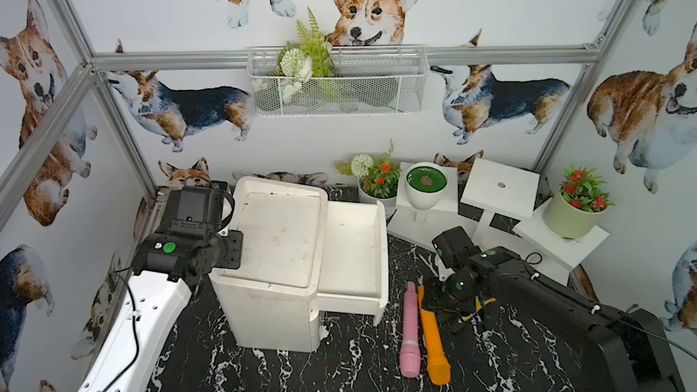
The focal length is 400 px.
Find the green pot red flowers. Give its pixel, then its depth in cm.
(571, 213), 84.4 cm
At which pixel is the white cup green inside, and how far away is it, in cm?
(425, 183), 92.6 cm
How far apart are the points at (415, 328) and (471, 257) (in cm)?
31.2
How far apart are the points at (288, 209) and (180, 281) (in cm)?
40.2
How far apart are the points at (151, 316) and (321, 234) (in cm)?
41.0
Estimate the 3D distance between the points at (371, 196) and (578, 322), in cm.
63.2
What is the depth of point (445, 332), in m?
0.937
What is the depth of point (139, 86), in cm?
100.4
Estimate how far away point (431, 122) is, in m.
1.113
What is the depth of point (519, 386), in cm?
85.8
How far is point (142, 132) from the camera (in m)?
1.107
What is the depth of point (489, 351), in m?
0.909
